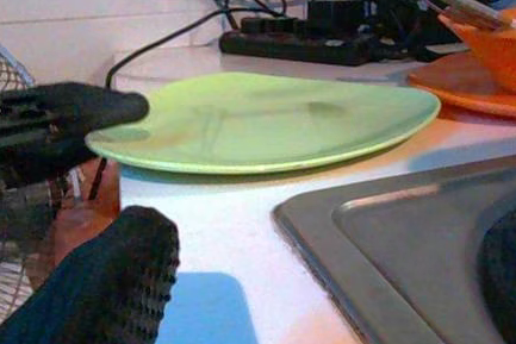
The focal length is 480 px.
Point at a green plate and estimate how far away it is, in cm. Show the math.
Position in the image: (223, 123)
Opposite edges: (136, 123), (427, 123)
Size in the image = 427 - 136 = 291 px
True size ~ 19.5 cm
Depth = focal length * true size / size in the image = 480 * 19.5 / 291 = 32.2 cm
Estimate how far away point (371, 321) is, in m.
0.14
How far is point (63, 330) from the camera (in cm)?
6.3
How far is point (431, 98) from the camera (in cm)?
33.5
